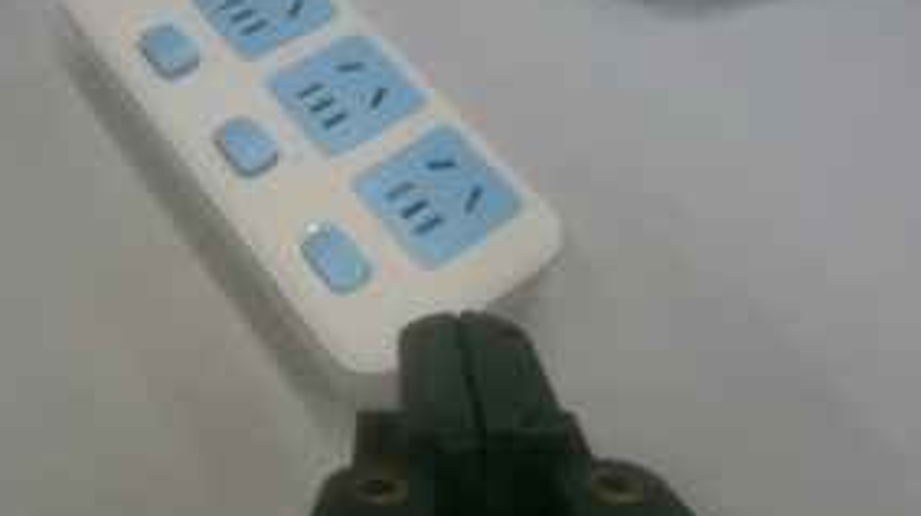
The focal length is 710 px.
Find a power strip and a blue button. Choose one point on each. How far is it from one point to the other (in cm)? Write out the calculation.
Power strip: pixel (387, 230), depth ≈ 18.2 cm
Blue button: pixel (331, 249), depth ≈ 17.9 cm
Difference across the image ≈ 1.5 cm
Depth difference = 18.2 - 17.9 = 0.3 cm
Straight-line distance = sqrt(difference across the image^2 + depth difference^2) = sqrt(1.5^2 + 0.3^2) = 1.5 cm
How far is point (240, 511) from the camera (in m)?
0.181
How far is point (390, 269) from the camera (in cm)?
17.8
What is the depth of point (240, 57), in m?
0.203
